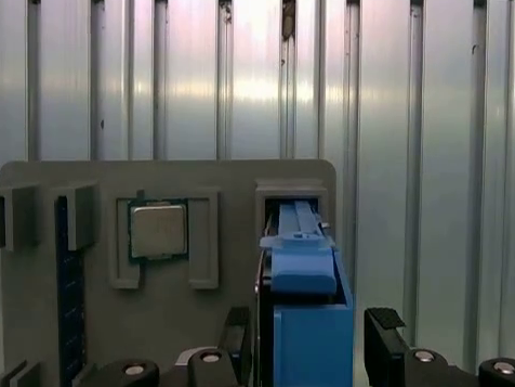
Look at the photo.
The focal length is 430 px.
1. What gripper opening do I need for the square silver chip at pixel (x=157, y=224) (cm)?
The square silver chip at pixel (x=157, y=224) has a width of 3.2 cm.
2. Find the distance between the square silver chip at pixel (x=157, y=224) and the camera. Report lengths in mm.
Measured from the camera, the square silver chip at pixel (x=157, y=224) is 253 mm away.
